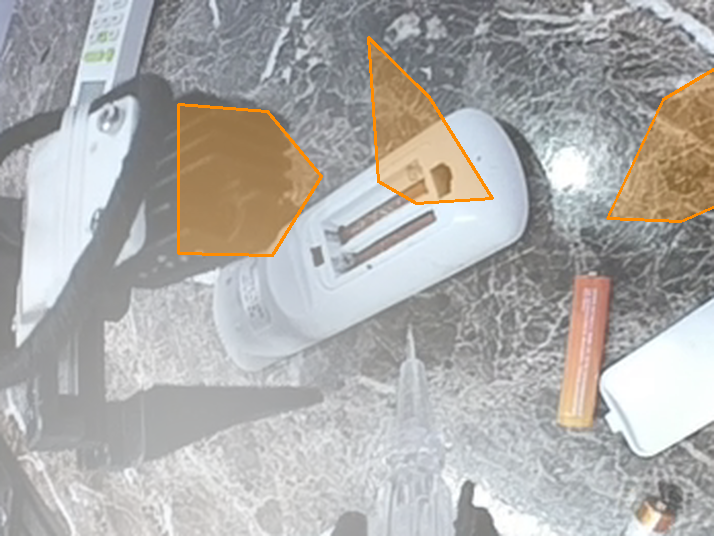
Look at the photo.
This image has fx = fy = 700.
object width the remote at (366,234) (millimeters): 43
